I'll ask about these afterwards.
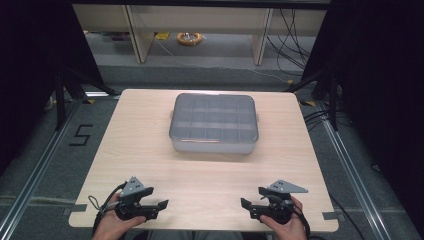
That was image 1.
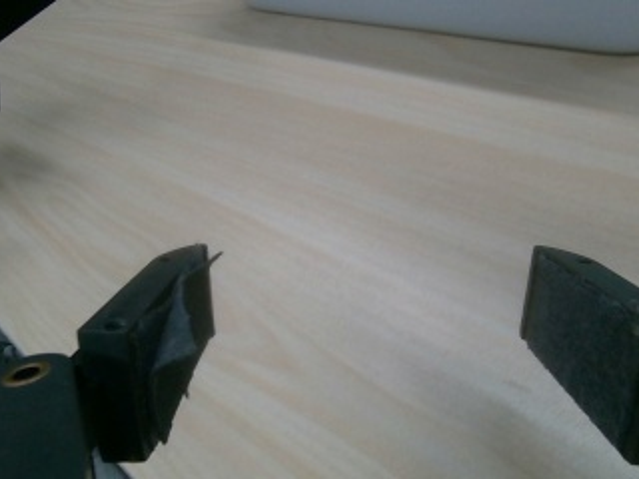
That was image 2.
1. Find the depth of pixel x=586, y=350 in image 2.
approx. 0.078 m
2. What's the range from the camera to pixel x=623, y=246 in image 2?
approx. 0.153 m
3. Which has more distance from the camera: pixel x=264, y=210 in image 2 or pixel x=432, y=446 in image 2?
pixel x=264, y=210 in image 2
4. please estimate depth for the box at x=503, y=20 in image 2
approx. 0.220 m
